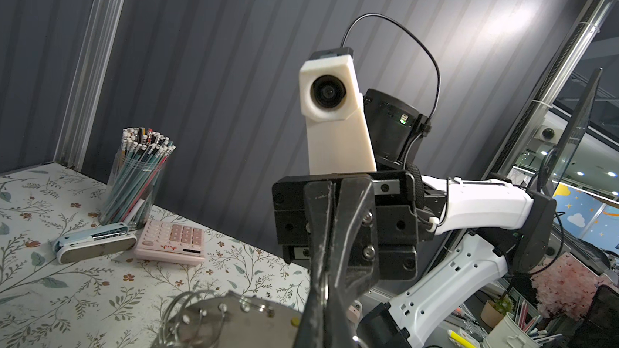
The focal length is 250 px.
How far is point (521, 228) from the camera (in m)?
0.37
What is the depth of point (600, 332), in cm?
203.1
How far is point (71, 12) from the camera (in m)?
0.51
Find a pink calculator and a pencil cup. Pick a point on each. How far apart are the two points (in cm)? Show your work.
Pink calculator: pixel (170, 242), depth: about 50.2 cm
Pencil cup: pixel (133, 182), depth: about 48.4 cm
Offset in the image plane: about 13.0 cm
Depth offset = 50.2 - 48.4 = 1.8 cm
Total distance = sqrt(offset in the image plane^2 + depth offset^2) = sqrt(13.0^2 + 1.8^2) = 13.1 cm
